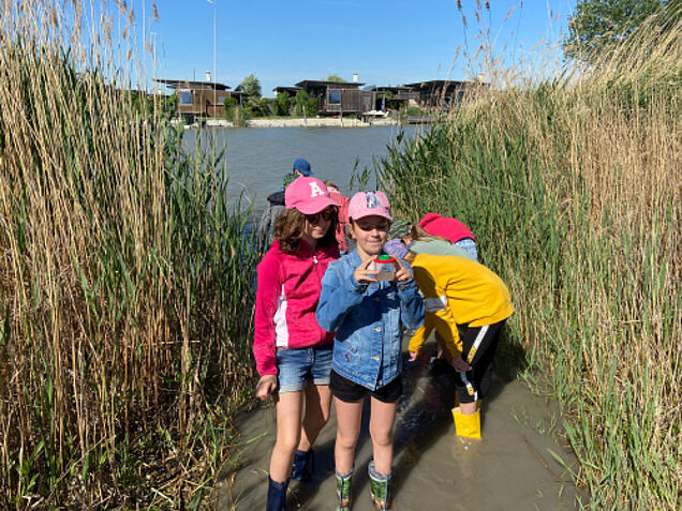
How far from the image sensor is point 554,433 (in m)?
2.70

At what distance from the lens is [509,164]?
153 inches

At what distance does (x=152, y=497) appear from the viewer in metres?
2.13

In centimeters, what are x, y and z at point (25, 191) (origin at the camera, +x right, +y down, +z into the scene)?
(-136, -28, 198)

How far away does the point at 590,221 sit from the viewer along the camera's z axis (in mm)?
3020

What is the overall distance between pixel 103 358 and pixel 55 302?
14.8 inches

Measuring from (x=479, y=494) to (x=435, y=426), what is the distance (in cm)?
59

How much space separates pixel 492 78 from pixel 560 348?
3.01m

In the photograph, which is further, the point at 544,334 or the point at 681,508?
the point at 544,334

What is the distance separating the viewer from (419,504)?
2.28 m

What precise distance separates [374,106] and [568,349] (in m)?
52.7

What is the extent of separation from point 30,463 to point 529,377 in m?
2.89

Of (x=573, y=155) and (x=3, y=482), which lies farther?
(x=573, y=155)

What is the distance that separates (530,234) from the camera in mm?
3504

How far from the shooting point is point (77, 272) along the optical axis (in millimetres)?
1998

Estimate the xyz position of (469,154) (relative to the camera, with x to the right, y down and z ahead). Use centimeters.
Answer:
(124, -98, 445)

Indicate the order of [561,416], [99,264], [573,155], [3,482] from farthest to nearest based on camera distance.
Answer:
[573,155], [561,416], [99,264], [3,482]

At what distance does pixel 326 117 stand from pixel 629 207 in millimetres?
52574

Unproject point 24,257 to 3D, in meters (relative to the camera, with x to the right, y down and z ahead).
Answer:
(-1.33, 0.01, 1.92)

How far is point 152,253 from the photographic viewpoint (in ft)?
7.35

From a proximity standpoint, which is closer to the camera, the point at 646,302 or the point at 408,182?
the point at 646,302

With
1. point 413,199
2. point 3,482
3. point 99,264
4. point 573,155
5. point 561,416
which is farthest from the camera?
point 413,199

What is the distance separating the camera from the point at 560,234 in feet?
11.0
